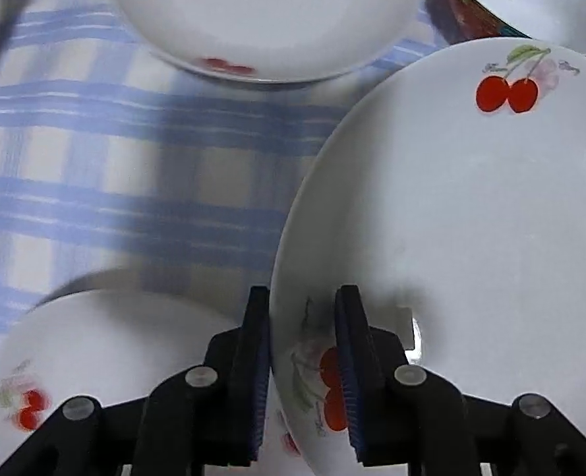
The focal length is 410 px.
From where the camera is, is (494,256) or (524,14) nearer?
(494,256)

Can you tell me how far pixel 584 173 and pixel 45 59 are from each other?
0.292 meters

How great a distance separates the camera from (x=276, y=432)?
180 mm

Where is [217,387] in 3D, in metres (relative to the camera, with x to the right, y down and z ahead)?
(-0.016, 0.031, 0.080)

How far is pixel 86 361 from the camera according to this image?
0.175 m

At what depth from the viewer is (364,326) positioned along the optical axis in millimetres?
101

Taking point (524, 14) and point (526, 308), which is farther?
point (524, 14)

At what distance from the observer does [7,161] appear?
0.186 m

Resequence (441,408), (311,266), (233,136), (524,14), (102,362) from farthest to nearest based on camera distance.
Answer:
(524,14), (233,136), (102,362), (311,266), (441,408)

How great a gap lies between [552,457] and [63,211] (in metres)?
0.218

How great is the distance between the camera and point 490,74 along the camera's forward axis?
0.126 m

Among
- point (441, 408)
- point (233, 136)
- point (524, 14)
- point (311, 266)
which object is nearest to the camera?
point (441, 408)

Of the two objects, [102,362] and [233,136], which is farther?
[233,136]

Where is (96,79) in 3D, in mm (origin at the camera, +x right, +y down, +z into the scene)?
(-110, -85, 194)

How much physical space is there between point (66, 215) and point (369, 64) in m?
0.183

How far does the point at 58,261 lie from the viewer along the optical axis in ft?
0.608

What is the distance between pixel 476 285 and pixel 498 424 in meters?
0.082

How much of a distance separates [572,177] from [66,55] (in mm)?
271

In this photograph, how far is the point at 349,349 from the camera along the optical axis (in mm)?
94

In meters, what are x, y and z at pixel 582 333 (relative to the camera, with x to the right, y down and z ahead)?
(0.127, 0.046, 0.144)

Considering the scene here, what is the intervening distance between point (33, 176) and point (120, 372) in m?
0.113

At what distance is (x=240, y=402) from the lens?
0.079 m

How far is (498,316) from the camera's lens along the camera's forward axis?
143 mm
